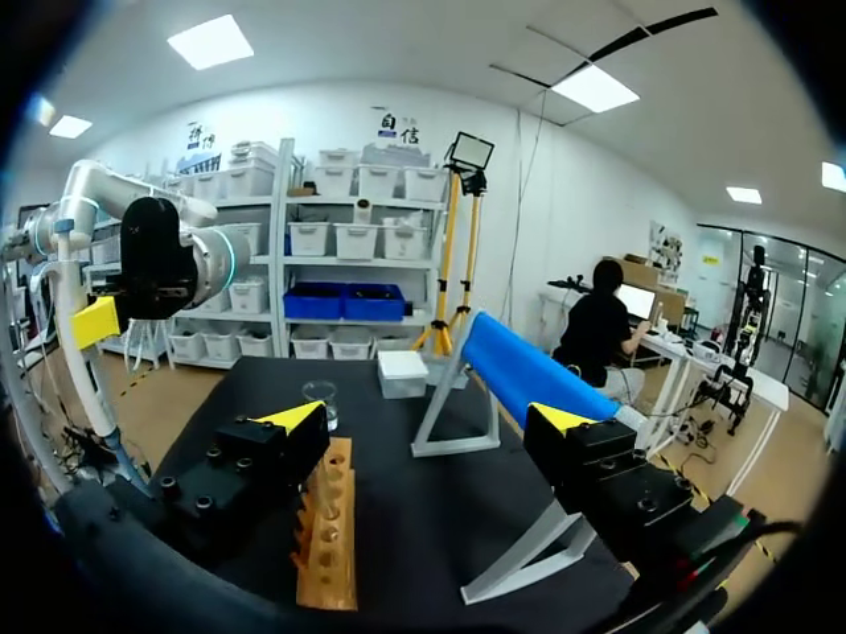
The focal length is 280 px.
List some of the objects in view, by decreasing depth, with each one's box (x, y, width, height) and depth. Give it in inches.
1. white storage bin: [329, 326, 44, 35], 81.8 in
2. white storage bin: [291, 325, 38, 34], 75.7 in
3. white storage bin: [383, 226, 44, 34], 72.4 in
4. blue plastic bin: [344, 284, 60, 37], 71.7 in
5. white storage bin: [237, 334, 35, 23], 70.5 in
6. white storage bin: [404, 168, 44, 34], 70.0 in
7. blue plastic bin: [283, 283, 63, 37], 69.4 in
8. white storage bin: [358, 165, 43, 34], 68.9 in
9. white storage bin: [202, 333, 37, 29], 68.5 in
10. white storage bin: [289, 222, 40, 34], 68.2 in
11. white storage bin: [315, 166, 39, 31], 67.8 in
12. white storage bin: [334, 223, 45, 37], 67.7 in
13. white storage bin: [320, 149, 38, 19], 66.8 in
14. white storage bin: [229, 277, 39, 37], 66.5 in
15. computer monitor: [617, 284, 39, 37], 64.1 in
16. white storage bin: [225, 223, 35, 32], 63.7 in
17. white storage bin: [221, 166, 53, 33], 59.0 in
18. white storage bin: [377, 351, 51, 48], 24.2 in

